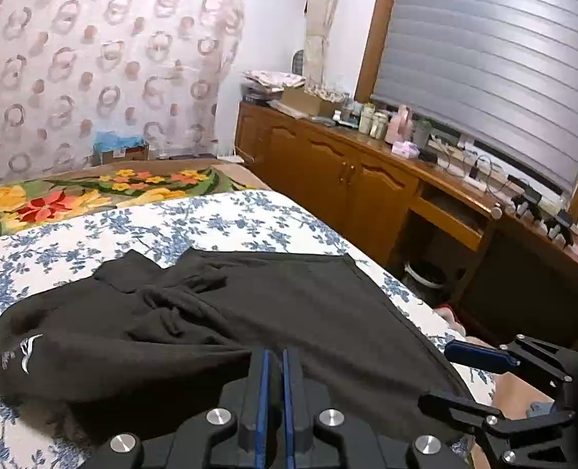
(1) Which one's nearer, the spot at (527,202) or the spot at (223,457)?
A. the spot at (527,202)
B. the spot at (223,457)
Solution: B
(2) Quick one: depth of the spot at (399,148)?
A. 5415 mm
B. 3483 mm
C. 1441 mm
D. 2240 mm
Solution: C
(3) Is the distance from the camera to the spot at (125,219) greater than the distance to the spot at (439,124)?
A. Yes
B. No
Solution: B
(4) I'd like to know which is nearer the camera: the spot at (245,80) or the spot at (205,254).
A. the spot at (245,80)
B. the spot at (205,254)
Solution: B
